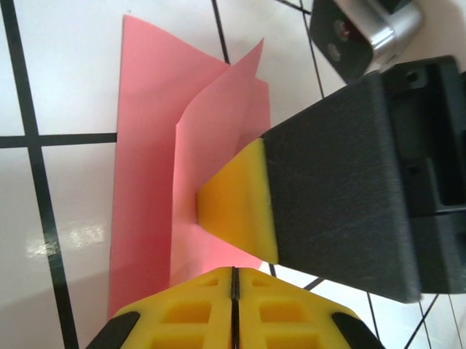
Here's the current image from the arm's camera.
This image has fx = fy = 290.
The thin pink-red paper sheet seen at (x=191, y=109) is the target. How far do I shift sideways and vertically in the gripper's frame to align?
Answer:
2.1 cm to the left; 3.9 cm up.
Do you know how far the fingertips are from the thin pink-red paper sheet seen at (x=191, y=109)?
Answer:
About 8.4 cm.
